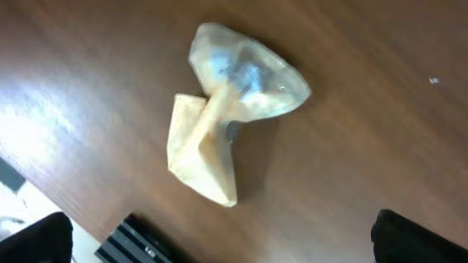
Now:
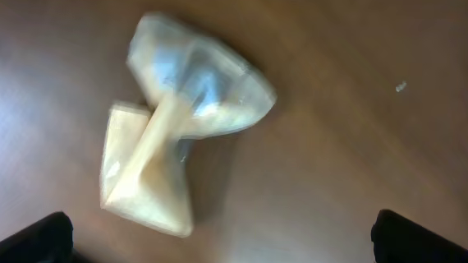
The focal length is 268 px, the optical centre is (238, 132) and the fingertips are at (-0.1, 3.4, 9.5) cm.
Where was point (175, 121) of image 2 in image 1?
[226, 107]
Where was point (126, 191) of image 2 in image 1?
[187, 160]
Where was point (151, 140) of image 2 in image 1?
[207, 120]
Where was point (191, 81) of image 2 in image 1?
[240, 74]
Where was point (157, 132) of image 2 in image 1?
[211, 115]
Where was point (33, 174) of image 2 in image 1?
[115, 149]
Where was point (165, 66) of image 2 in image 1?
[219, 63]
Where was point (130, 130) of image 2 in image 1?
[190, 112]
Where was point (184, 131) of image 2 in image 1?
[233, 114]
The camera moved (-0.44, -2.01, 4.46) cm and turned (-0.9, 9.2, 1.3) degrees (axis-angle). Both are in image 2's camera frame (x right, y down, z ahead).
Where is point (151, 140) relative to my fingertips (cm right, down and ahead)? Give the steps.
Match in image 1: (207, 120)
Lens distortion: small
Without the rotation = (207, 120) rotated by (0.9, -9.2, -1.3) degrees = (162, 117)
Disparity in y = 117 - 140 = -23 px
Pixels from centre = 117 - 132 = -15 px
Depth = (focal length * move down - pixels from centre * move ahead) / disparity = (268 * (-2.01) - (-15) * 4.46) / (-23) = (-538.68 - (-66.9)) / (-23) = -471.78 / (-23) = 20.5 cm
Right of the camera = (x - centre x) * depth / focal length = (151 - 238) * 20.5 / 268 = -6.7 cm
Down from the camera = (y - centre y) * depth / focal length = (140 - 132) * 20.5 / 268 = 0.6 cm
Offset = (right, down, depth) - fingertips = (-6.7, 0.6, 20.5) - (-0.1, 3.4, 9.5) = (-6.6, -2.8, 11.0) cm
Between the fingers? no
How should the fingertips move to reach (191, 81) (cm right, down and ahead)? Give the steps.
Match in image 1: (240, 74)
Lens distortion: small
Without the rotation = (240, 74) rotated by (0.9, -9.2, -1.3) degrees = (195, 69)
Disparity in y = 69 - 81 = -12 px
Pixels from centre = 69 - 132 = -63 px
Depth = (focal length * move down - pixels from centre * move ahead) / disparity = (268 * (-2.01) - (-63) * 4.46) / (-12) = (-538.68 - (-280.98)) / (-12) = -257.7 / (-12) = 21.5 cm
Right of the camera = (x - centre x) * depth / focal length = (191 - 238) * 21.5 / 268 = -3.8 cm
Down from the camera = (y - centre y) * depth / focal length = (81 - 132) * 21.5 / 268 = -4.1 cm
Offset = (right, down, depth) - fingertips = (-3.8, -4.1, 21.5) - (-0.1, 3.4, 9.5) = (-3.7, -7.5, 12.0) cm
Between the fingers? no
